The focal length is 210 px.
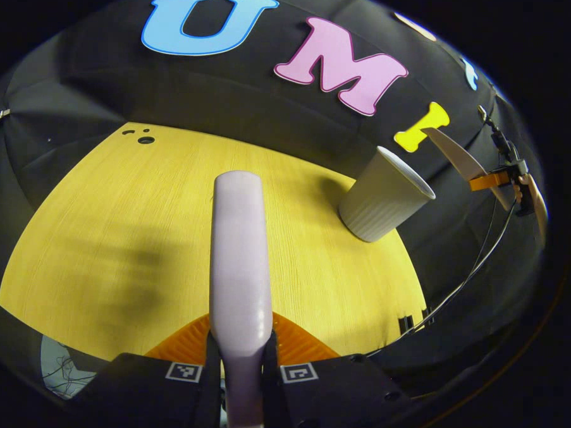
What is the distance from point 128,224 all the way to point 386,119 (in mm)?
791

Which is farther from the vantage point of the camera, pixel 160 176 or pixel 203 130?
pixel 203 130

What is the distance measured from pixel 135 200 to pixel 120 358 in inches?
15.15

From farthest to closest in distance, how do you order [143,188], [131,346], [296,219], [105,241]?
[296,219] → [143,188] → [105,241] → [131,346]

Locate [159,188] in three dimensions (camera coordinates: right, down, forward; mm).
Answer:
(-274, -70, 379)

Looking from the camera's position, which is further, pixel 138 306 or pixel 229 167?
pixel 229 167

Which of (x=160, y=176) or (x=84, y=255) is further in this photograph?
(x=160, y=176)

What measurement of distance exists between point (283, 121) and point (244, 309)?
62.7cm

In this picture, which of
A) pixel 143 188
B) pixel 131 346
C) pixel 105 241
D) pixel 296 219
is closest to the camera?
pixel 131 346

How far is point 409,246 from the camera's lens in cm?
76.4

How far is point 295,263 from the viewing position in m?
0.407

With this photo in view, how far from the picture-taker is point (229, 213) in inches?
4.89

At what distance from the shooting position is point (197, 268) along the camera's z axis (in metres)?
0.301

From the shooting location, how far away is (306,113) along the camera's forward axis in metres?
0.558

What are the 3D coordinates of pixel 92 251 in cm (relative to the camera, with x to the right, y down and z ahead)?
(-31.6, 7.0, 21.5)

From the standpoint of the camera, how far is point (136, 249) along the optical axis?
266 mm

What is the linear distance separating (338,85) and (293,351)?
63.9 cm

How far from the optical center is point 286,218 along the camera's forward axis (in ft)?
1.610

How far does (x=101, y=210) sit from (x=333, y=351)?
1.437 ft

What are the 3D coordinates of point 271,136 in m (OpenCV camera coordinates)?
(-0.036, -0.297, 0.642)

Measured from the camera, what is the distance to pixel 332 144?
0.673m

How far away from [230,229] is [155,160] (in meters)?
0.467

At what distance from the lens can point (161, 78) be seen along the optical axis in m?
0.374
